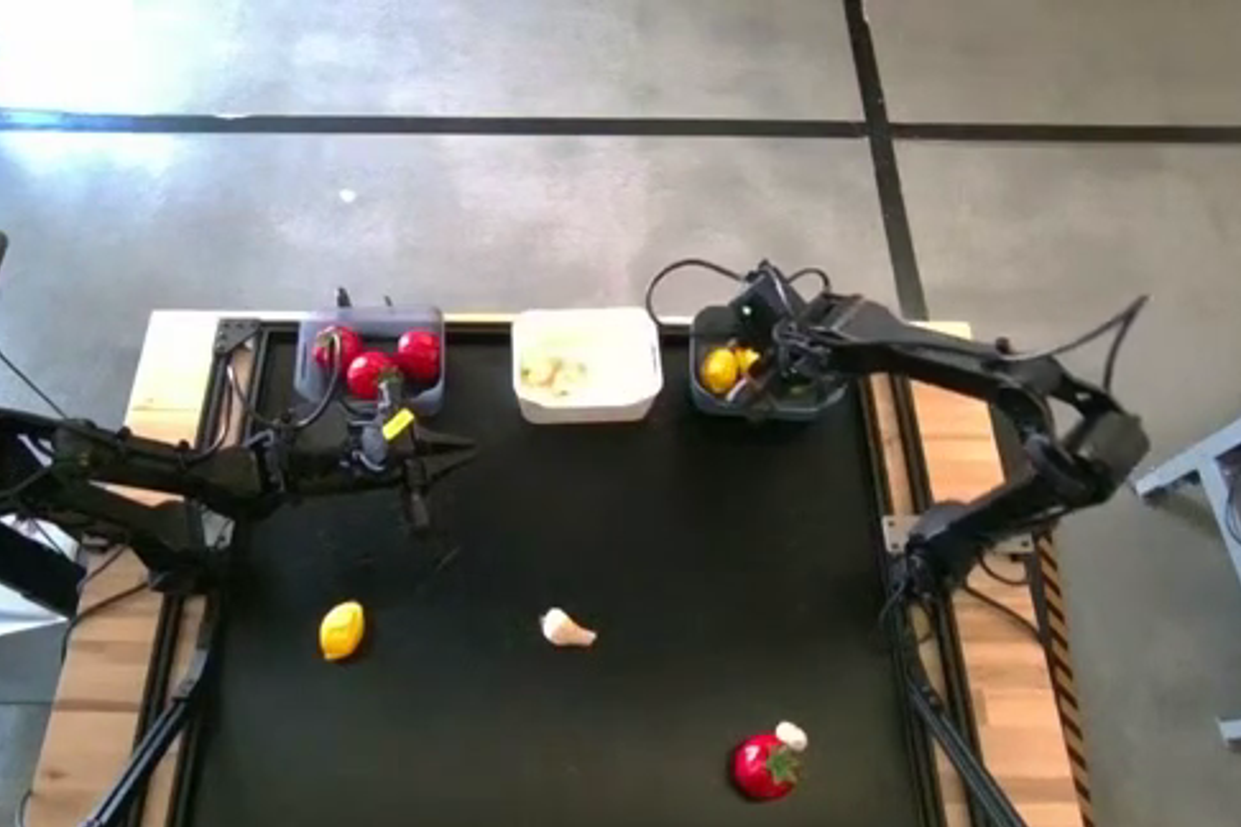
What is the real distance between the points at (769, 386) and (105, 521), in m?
0.759
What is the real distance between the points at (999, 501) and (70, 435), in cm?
87.6
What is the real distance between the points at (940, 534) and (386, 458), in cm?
61.1
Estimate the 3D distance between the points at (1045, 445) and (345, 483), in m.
0.675
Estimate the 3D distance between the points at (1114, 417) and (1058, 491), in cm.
7.6
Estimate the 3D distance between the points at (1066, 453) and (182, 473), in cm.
79.5
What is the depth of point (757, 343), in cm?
96.7
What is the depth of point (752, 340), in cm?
97.0
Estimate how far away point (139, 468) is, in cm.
75.4
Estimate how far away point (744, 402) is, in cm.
99.8
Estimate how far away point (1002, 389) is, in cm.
70.0
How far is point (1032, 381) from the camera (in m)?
0.687
